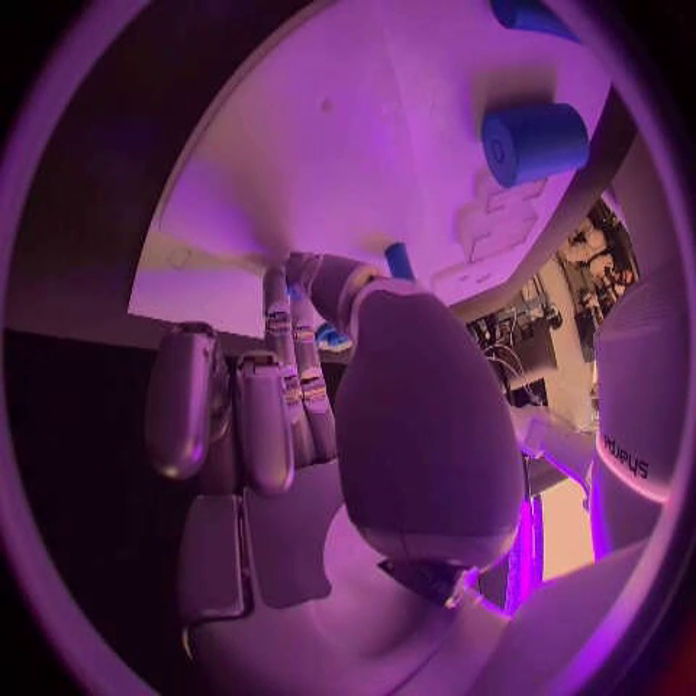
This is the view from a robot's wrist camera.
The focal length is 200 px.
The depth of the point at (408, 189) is 10 cm.
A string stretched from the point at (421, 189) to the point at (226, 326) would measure 22 cm.
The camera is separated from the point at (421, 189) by 10 cm.
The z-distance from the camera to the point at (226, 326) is 20 cm.
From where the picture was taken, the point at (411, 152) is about 8 cm away.
